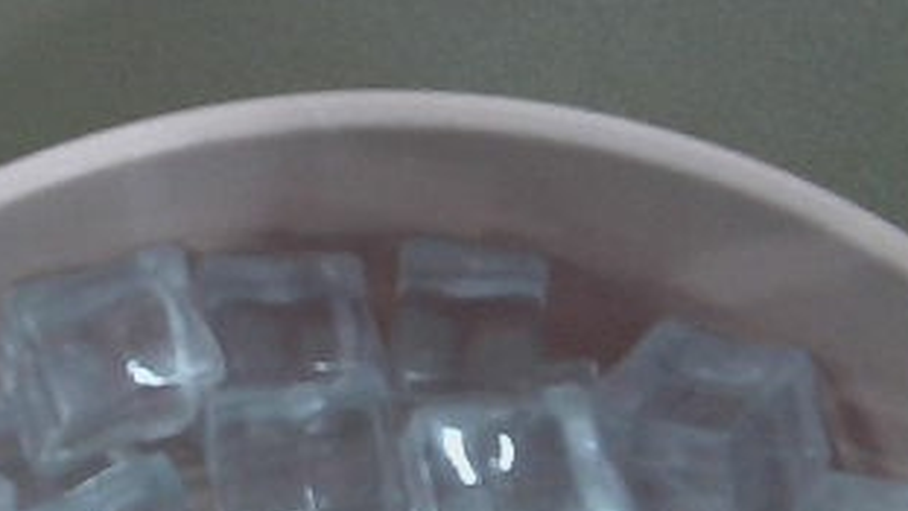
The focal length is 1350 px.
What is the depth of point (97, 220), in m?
0.15
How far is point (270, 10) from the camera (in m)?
0.23
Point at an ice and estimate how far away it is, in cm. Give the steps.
Position in the image: (710, 416)
Edge pixels: (598, 413), (826, 467)
Apparent span = sqrt((826 - 598)^2 + (467 - 413)^2) = 234 px
Real span ≈ 2.9 cm
Distance = focal length * real span / apparent span = 1350 * 2.9 / 234 = 16.7 cm
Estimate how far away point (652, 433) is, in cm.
17.4
